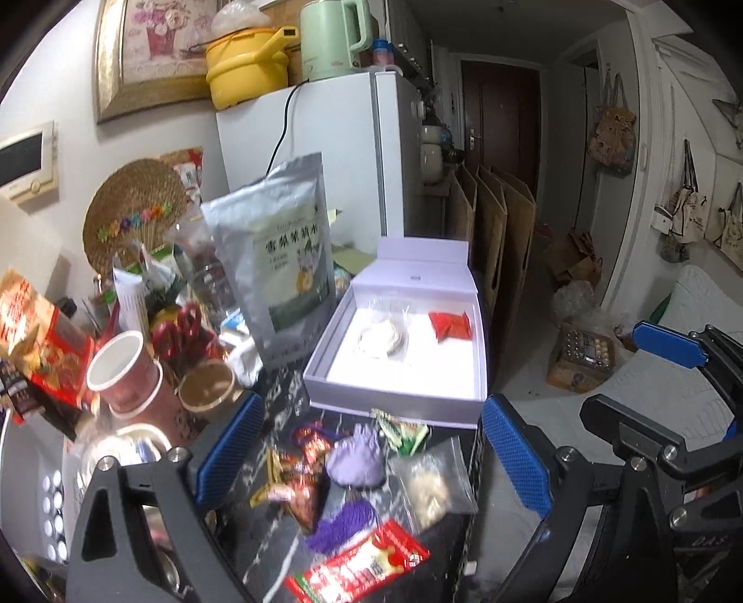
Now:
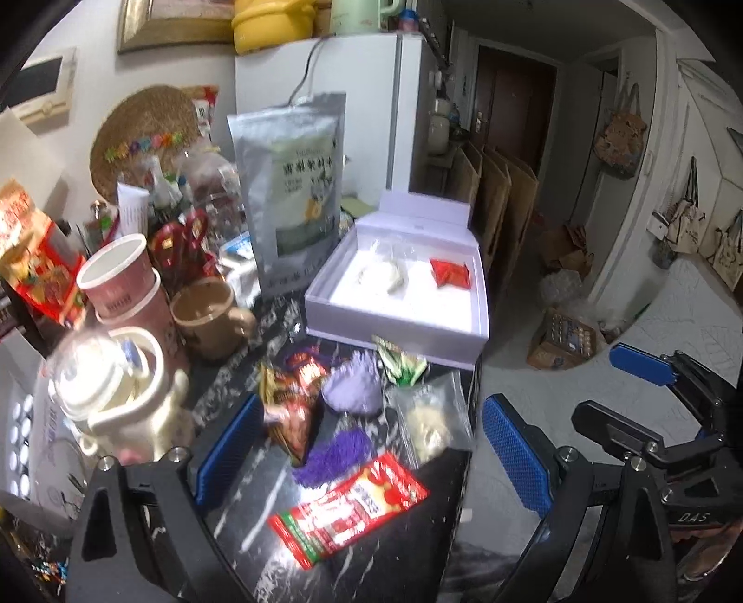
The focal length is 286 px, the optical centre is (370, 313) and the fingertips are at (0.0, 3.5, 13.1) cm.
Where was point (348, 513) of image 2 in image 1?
[355, 575]
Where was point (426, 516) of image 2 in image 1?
[428, 575]
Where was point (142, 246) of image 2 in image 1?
[140, 347]
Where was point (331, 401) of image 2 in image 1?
[335, 476]
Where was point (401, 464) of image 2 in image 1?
[404, 529]
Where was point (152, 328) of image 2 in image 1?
[160, 422]
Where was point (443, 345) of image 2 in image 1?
[443, 410]
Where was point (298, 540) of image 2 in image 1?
[311, 598]
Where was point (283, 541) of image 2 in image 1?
[298, 598]
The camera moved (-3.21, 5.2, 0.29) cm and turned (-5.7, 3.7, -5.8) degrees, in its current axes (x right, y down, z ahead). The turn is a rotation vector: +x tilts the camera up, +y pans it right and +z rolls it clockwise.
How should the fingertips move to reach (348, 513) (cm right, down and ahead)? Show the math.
In image 1: (355, 575)
Lens distortion: too large to triangulate
Estimated depth ≈ 20.0 cm
Right of the camera ≈ -1.8 cm
Down from the camera ≈ 17.1 cm
Offset = (right, down, depth) - fingertips = (-1.8, 17.1, 20.0) - (0.0, 3.5, 13.1) = (-1.8, 13.6, 6.9) cm
Between the fingers? no
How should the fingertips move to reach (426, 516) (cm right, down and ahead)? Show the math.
In image 1: (428, 575)
Lens distortion: large, but it has little effect on this depth
Corrected for the turn = (428, 575) rotated by (5.7, -3.7, 5.8) degrees = (382, 528)
Parallax in x = 382 - 426 = -44 px
Pixels from centre = 382 - 370 = 12 px
Depth = (focal length · move right - pixels from centre · move ahead) / parallax = (286 · (-3.21) - 12 · 0.29) / (-44) = (-918.06 - 3.48) / (-44) = -921.54 / (-44) = 20.9 cm
Right of the camera ≈ 5.1 cm
Down from the camera ≈ 18.6 cm
Offset = (right, down, depth) - fingertips = (5.1, 18.6, 20.9) - (0.0, 3.5, 13.1) = (5.1, 15.1, 7.8) cm
Between the fingers? no
